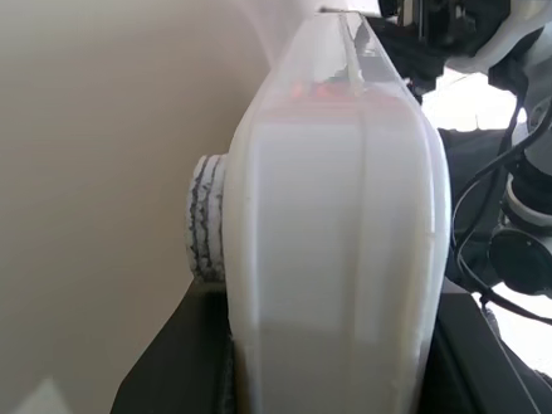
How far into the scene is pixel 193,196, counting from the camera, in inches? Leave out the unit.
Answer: 2.9
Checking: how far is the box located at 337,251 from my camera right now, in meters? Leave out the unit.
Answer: 0.057
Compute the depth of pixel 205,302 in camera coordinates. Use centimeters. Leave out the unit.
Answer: 7.3
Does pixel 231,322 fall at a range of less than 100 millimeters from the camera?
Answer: Yes.
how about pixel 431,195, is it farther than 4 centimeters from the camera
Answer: Yes.
